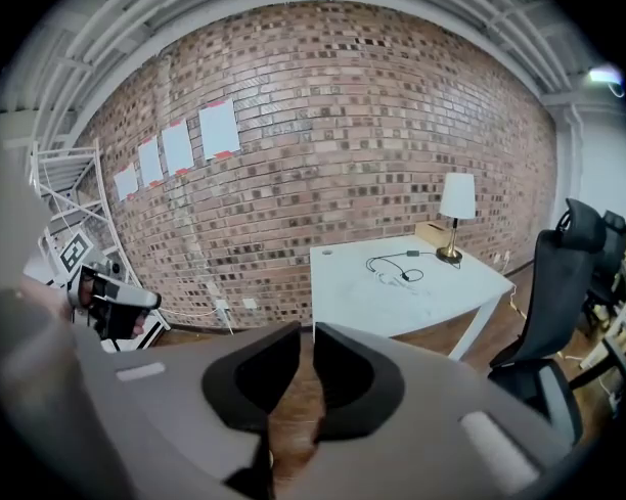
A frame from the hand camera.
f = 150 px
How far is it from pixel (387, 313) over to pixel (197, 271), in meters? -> 1.171 meters
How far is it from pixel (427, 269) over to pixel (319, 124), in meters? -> 0.831 meters
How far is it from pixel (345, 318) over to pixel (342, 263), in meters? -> 0.314 meters
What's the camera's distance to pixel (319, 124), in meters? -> 0.635 meters
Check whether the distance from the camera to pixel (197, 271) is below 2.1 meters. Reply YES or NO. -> YES
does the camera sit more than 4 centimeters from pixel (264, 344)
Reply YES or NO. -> YES
